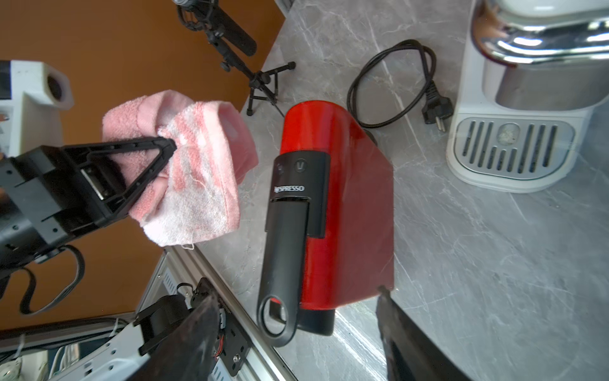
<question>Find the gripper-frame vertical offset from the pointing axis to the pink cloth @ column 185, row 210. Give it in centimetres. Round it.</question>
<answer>Down: 3 cm.</answer>
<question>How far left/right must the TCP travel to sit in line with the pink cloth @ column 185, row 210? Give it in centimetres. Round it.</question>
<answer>Left: 11 cm.</answer>
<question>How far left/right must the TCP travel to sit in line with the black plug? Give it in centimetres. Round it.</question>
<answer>Right: 20 cm.</answer>
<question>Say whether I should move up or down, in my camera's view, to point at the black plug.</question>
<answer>Up.</answer>
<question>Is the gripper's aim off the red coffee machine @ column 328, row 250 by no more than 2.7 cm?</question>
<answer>Nope.</answer>
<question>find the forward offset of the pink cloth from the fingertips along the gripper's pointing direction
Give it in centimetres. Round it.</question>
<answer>Approximately 12 cm.</answer>
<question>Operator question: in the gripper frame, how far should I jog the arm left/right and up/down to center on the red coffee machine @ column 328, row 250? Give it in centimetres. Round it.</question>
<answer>Right: 3 cm and down: 4 cm.</answer>
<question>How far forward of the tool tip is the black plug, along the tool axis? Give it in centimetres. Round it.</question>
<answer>Approximately 26 cm.</answer>
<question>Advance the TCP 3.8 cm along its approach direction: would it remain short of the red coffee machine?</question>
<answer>Yep.</answer>
